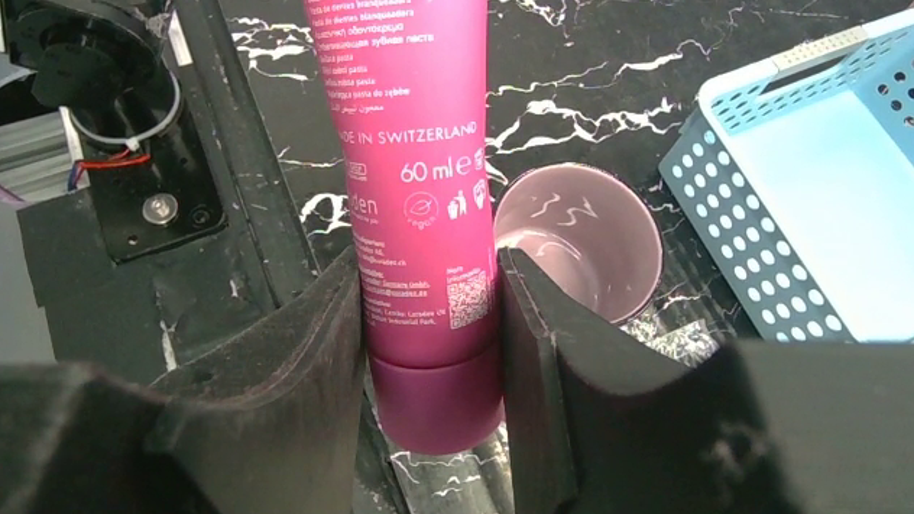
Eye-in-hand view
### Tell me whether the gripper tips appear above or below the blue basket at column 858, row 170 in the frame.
below

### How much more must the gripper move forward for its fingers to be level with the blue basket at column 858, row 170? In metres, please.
0.210 metres

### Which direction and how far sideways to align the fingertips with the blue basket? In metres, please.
0.312 metres right

